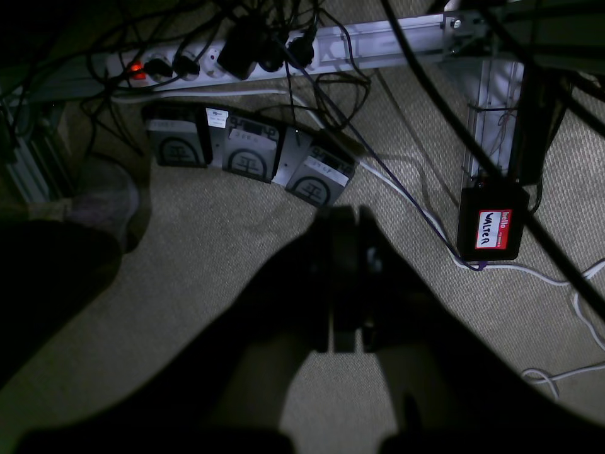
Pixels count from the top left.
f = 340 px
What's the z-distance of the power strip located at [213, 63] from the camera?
448 mm
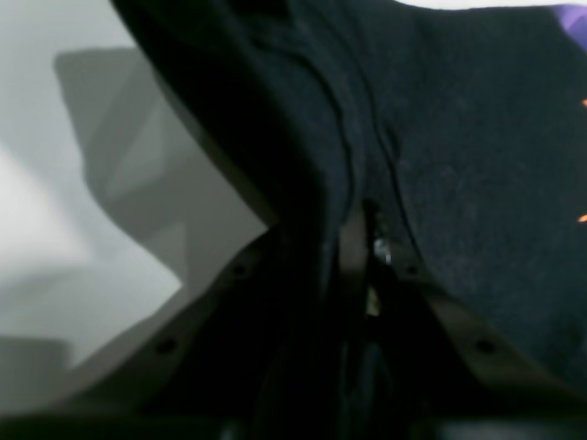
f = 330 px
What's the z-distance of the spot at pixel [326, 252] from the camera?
92 mm
